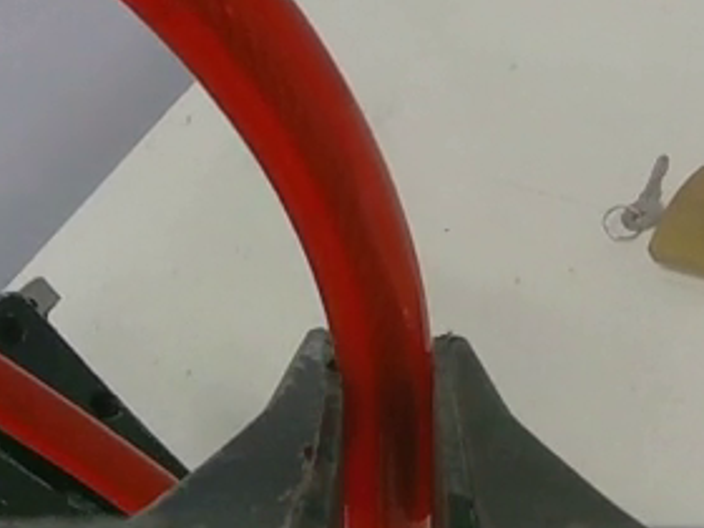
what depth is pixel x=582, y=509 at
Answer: About 0.082 m.
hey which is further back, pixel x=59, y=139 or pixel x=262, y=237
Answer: I think pixel x=59, y=139.
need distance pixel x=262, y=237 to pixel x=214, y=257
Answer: My estimate is 0.038 m.
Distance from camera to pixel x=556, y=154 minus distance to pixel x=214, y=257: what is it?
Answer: Around -0.134 m, I think.
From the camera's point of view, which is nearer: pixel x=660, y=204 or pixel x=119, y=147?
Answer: The nearer one is pixel x=660, y=204.
